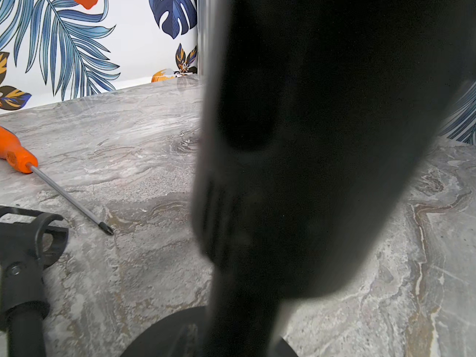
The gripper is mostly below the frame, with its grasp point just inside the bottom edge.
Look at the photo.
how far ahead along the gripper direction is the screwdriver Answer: ~210 mm
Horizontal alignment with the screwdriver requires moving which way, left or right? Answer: Left
